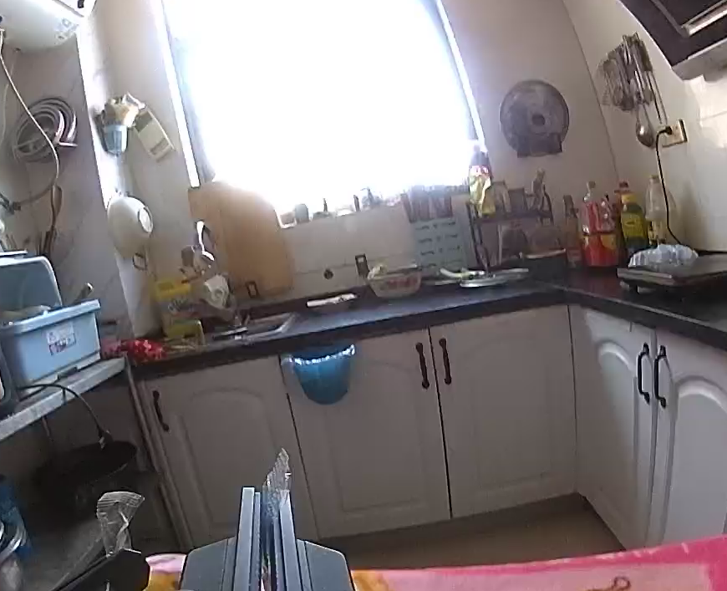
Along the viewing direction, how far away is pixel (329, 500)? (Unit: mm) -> 1409
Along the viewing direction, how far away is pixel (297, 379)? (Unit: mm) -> 1361
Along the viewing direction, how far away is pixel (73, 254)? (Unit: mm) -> 1556
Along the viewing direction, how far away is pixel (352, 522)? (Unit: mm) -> 1423
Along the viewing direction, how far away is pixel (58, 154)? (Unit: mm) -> 1489
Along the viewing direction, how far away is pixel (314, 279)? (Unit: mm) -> 1916
